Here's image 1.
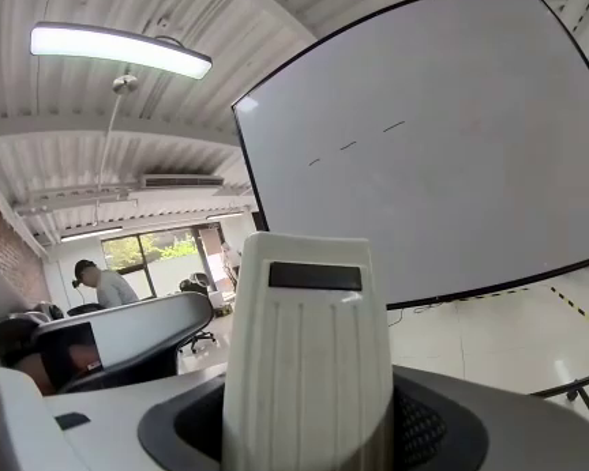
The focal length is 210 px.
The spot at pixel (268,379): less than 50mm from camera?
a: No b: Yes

a

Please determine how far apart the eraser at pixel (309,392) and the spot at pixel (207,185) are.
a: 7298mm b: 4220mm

b

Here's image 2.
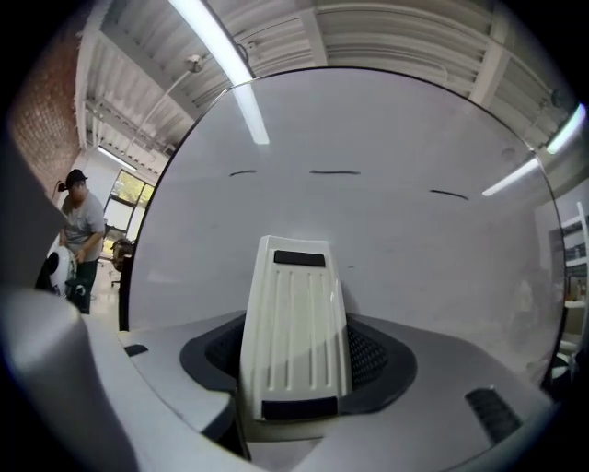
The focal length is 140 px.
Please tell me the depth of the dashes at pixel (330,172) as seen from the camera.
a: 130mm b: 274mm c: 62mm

a

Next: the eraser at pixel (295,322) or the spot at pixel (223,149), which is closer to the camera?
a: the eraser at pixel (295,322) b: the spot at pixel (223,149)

a

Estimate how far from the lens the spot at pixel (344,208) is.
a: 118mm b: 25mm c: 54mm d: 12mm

a

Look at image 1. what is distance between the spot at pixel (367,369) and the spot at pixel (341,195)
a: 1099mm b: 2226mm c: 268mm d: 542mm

d

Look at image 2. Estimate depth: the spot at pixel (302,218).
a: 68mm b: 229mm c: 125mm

c

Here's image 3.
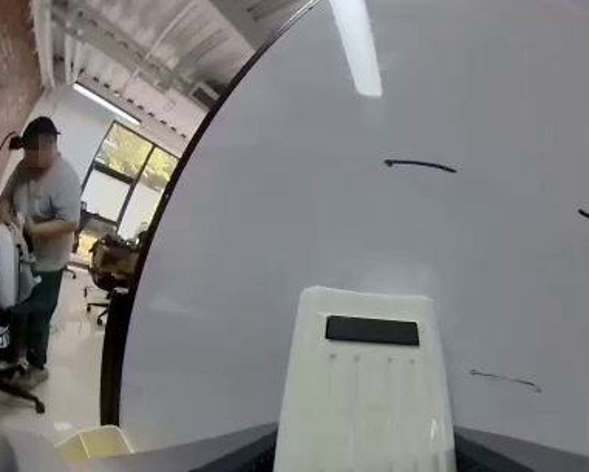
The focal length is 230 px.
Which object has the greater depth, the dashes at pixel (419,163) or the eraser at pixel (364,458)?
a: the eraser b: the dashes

b

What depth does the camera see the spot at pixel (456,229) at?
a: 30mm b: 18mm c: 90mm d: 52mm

c

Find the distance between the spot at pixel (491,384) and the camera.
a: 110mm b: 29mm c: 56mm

c

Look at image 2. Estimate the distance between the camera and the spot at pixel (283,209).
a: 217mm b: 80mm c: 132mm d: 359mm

c

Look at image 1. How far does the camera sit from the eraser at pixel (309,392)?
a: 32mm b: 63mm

b

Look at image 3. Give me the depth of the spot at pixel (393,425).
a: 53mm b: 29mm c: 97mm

a

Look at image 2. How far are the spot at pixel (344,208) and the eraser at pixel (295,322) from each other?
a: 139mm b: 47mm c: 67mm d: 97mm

d

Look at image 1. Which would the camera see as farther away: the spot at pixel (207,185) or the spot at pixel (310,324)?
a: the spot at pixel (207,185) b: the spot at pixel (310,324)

a

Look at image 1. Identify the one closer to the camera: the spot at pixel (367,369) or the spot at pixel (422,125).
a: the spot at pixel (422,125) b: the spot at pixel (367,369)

b

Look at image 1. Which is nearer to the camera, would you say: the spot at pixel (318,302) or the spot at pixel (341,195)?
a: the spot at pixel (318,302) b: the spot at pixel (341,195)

a

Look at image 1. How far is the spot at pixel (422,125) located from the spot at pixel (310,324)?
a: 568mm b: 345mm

a

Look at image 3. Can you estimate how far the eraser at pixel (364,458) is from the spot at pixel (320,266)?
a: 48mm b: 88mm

b

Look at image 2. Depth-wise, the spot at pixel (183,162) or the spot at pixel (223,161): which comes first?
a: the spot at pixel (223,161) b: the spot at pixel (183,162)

a

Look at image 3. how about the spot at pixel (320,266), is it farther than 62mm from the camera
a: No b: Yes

b

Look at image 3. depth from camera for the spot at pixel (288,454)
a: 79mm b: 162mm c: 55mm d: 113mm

c

